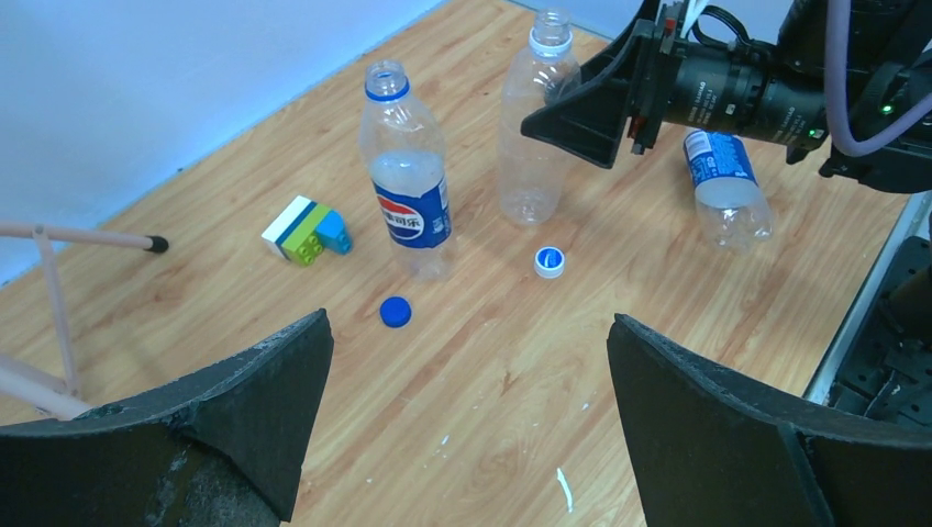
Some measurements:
When the bottle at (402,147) is moved to the blue cap at (396,307), is the motion up or down in the image?
down

In the camera view, which horizontal direction from the gripper is the bottle in?
left

which way should the gripper go, right or left, to line up with the blue cap at (396,307)?
left

